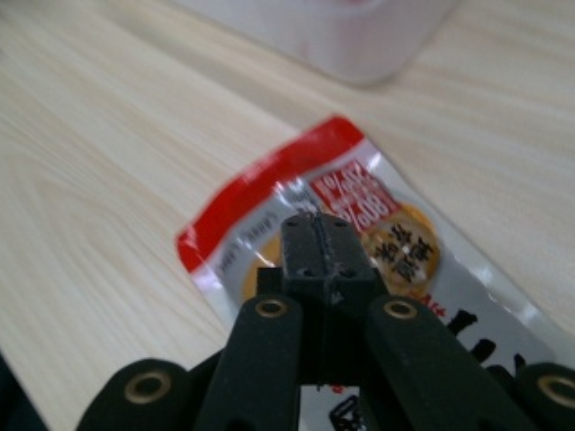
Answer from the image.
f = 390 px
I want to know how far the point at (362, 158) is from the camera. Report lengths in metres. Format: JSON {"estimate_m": 0.156}
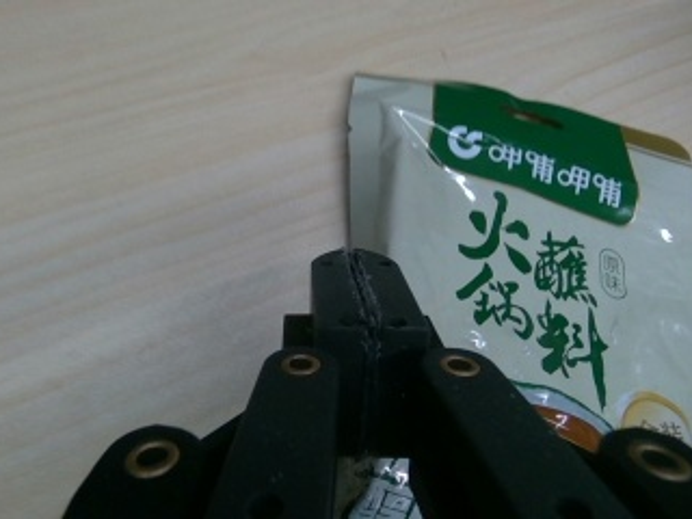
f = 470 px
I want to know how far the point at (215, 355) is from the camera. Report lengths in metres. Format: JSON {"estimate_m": 0.125}
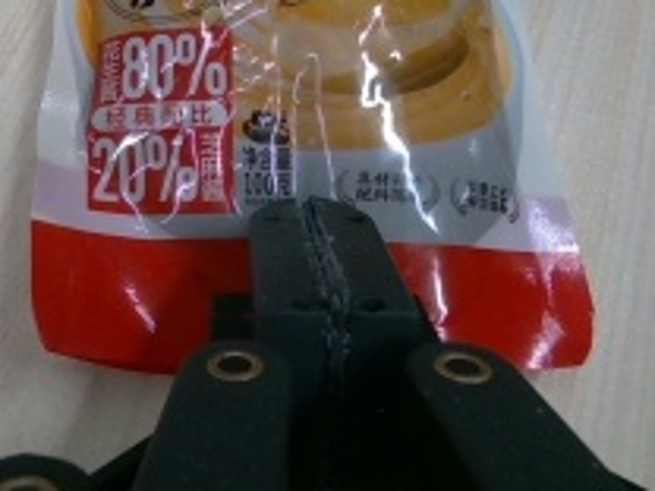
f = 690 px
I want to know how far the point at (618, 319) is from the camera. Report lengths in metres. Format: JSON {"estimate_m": 0.131}
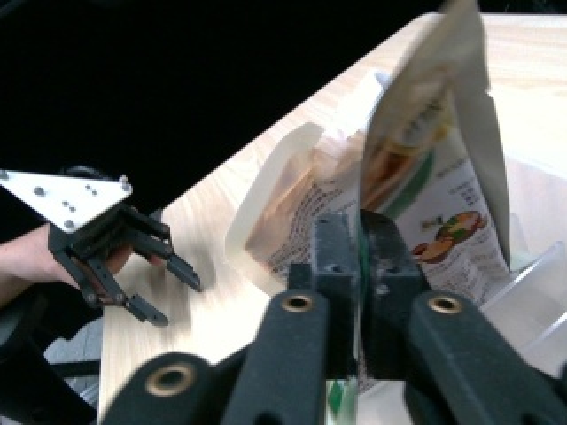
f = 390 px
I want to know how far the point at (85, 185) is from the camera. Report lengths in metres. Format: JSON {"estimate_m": 0.323}
